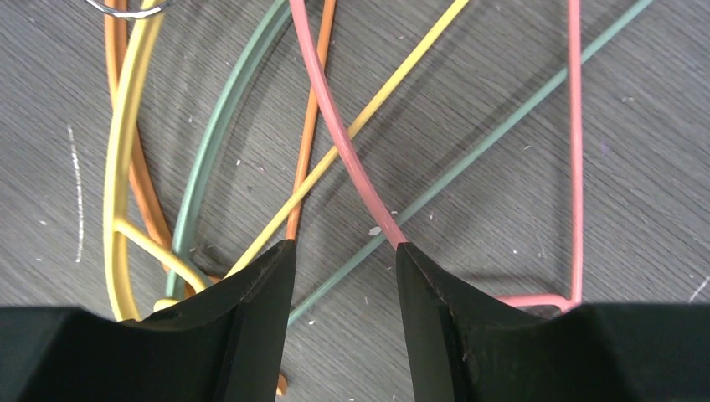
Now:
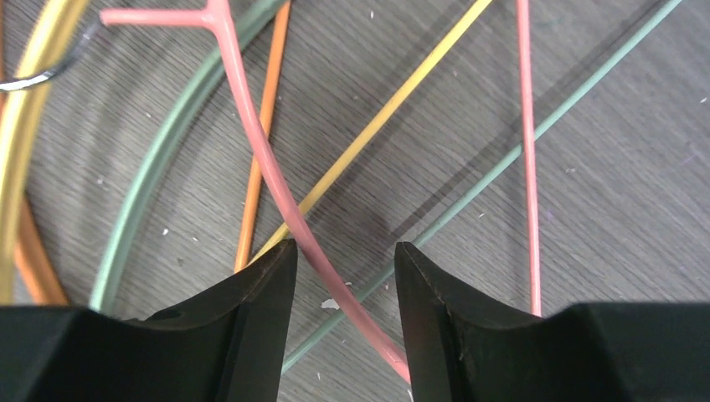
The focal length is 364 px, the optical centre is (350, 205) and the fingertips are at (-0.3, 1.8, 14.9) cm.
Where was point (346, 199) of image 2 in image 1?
[392, 132]
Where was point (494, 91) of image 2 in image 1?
[540, 22]
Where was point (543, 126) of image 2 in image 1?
[588, 50]
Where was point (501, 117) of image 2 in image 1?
[548, 48]
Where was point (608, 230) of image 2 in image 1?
[676, 164]
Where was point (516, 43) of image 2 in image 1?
out of view
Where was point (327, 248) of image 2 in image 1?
[374, 178]
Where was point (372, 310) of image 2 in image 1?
[415, 238]
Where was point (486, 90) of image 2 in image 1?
[530, 21]
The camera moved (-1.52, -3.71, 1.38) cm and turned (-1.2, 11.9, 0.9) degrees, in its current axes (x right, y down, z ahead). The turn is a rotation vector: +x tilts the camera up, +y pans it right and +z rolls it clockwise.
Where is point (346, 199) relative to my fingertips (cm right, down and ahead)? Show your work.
Same point in image 1: (392, 132)
Lens distortion: small
Without the rotation = (392, 132) rotated by (1.2, -11.9, -0.9) degrees = (315, 124)
Parallax in y = 124 - 199 = -75 px
Pixels from centre = 124 - 205 = -81 px
Depth = (focal length * move down - pixels from centre * move ahead) / parallax = (364 * (-3.71) - (-81) * 1.38) / (-75) = (-1350.44 - (-111.78)) / (-75) = -1238.66 / (-75) = 16.5 cm
Right of the camera = (x - centre x) * depth / focal length = (346 - 350) * 16.5 / 364 = -0.2 cm
Down from the camera = (y - centre y) * depth / focal length = (199 - 205) * 16.5 / 364 = -0.3 cm
Offset = (right, down, depth) - fingertips = (-0.2, -0.3, 16.5) - (-0.3, 1.8, 14.9) = (0.1, -2.1, 1.6) cm
Between the fingers? no
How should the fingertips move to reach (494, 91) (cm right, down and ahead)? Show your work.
Same point in image 1: (540, 22)
Lens distortion: small
Without the rotation = (540, 22) rotated by (1.2, -11.9, -0.9) degrees = (451, 25)
Parallax in y = 25 - 91 = -66 px
Pixels from centre = 25 - 205 = -180 px
Depth = (focal length * move down - pixels from centre * move ahead) / parallax = (364 * (-3.71) - (-180) * 1.38) / (-66) = (-1350.44 - (-248.4)) / (-66) = -1102.04 / (-66) = 16.7 cm
Right of the camera = (x - centre x) * depth / focal length = (494 - 350) * 16.7 / 364 = 6.6 cm
Down from the camera = (y - centre y) * depth / focal length = (91 - 205) * 16.7 / 364 = -5.2 cm
Offset = (right, down, depth) - fingertips = (6.6, -5.2, 16.7) - (-0.3, 1.8, 14.9) = (6.9, -7.0, 1.8) cm
Between the fingers? no
